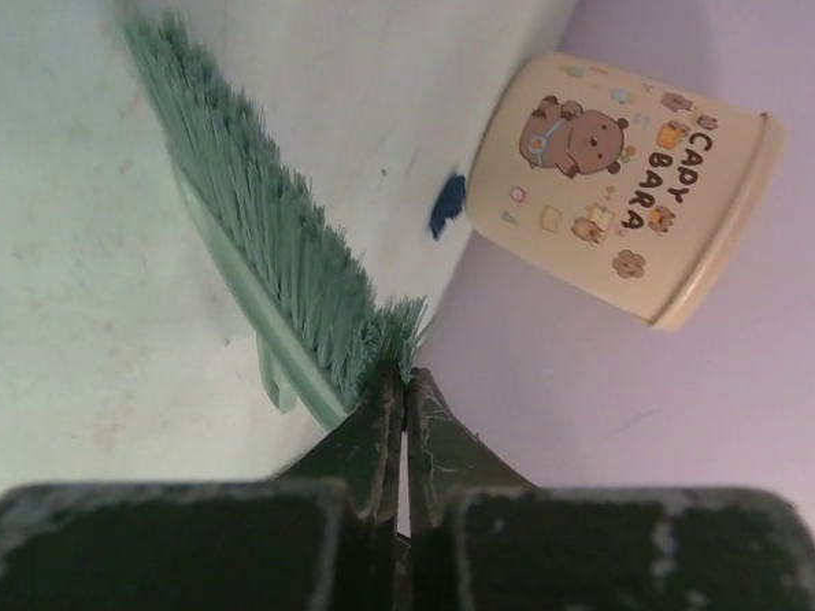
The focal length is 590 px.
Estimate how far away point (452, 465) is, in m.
0.083
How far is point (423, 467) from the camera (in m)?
0.083
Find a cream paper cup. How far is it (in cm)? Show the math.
Pixel: (618, 182)
Edges: (496, 107), (740, 236)
Span in the image = sqrt((740 - 496)^2 + (236 - 107)^2) = 276 px
Physical span ≈ 24.7 cm
Depth = focal length * physical span / span in the image = 590 * 24.7 / 276 = 52.8 cm
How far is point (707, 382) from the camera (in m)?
0.721
